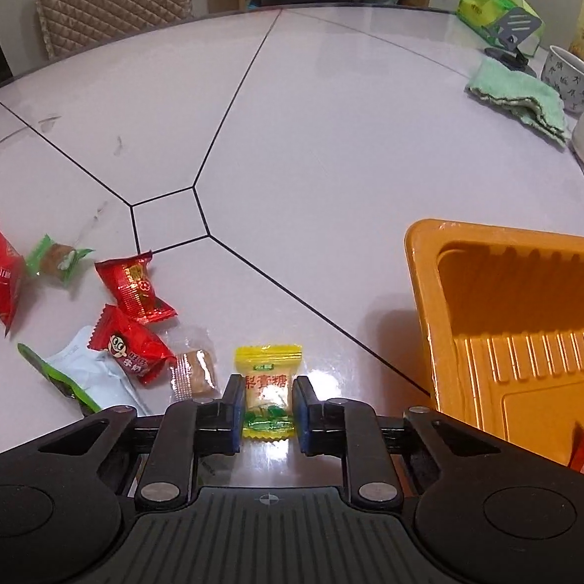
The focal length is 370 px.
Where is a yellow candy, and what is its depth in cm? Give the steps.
Pixel: (268, 388)
Edges: (268, 345), (270, 440)
Span in the image = sqrt((270 - 268)**2 + (440 - 345)**2) = 95 px
True span ~ 4.6 cm
Depth = focal length * true span / span in the image = 370 * 4.6 / 95 = 17.9 cm
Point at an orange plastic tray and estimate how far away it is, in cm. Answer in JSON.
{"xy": [433, 309], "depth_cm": 12.6}
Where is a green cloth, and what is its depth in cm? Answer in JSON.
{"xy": [518, 99], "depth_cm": 28.0}
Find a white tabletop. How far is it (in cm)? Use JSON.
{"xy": [318, 126], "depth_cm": 27.5}
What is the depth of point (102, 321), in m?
0.168
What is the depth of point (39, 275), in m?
0.210
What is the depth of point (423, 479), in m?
0.069
